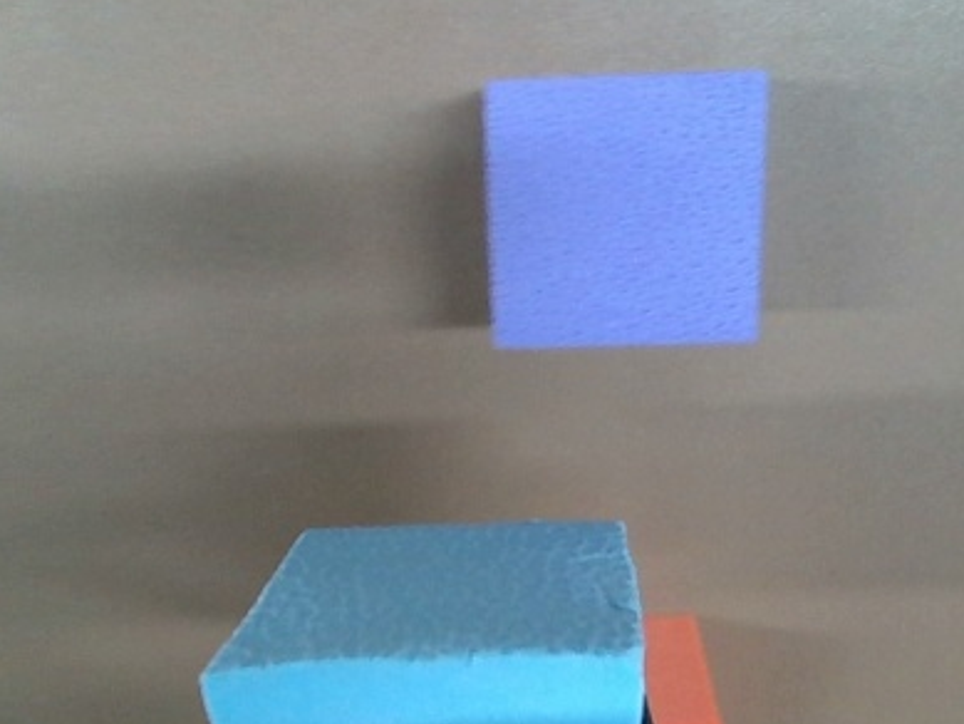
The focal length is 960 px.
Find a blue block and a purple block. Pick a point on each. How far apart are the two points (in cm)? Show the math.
Blue block: at (427, 688), depth: about 12.5 cm
Purple block: at (625, 179), depth: about 21.0 cm
Gap across the image: about 9.2 cm
Depth gap = 21.0 - 12.5 = 8.5 cm
Straight-line distance = sqrt(gap across the image^2 + depth gap^2) = sqrt(9.2^2 + 8.5^2) = 12.5 cm
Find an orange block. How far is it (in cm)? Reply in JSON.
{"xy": [682, 697], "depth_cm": 27.6}
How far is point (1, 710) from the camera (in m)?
0.332
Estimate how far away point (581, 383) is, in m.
0.285
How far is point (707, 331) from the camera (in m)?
0.217
